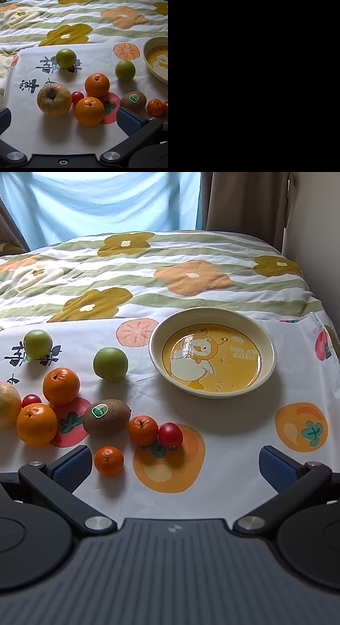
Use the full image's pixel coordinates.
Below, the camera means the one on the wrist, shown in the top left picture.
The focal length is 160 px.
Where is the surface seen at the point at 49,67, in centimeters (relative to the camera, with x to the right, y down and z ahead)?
(-9.9, -4.8, 45.7)

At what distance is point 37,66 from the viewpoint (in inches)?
18.20

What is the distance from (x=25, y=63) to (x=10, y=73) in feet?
0.20

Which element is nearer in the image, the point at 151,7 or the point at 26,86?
the point at 26,86

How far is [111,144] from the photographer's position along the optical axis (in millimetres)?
316

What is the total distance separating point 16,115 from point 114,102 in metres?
0.23

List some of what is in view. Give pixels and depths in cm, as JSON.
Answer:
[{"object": "yellowish apple", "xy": [54, 98], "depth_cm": 32.7}]

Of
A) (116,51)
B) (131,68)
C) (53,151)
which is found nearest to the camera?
(53,151)

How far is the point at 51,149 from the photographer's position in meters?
0.31

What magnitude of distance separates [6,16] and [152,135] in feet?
4.01

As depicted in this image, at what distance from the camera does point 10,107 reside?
1.226 ft

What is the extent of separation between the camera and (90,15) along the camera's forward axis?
973 mm

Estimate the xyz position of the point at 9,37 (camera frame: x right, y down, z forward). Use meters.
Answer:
(-0.457, -0.285, 0.901)

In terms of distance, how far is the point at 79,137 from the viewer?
32.9 centimetres

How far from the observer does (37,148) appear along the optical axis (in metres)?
0.31

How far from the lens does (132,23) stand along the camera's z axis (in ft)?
2.98

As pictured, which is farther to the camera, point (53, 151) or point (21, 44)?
point (21, 44)

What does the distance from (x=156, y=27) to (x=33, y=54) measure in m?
0.76
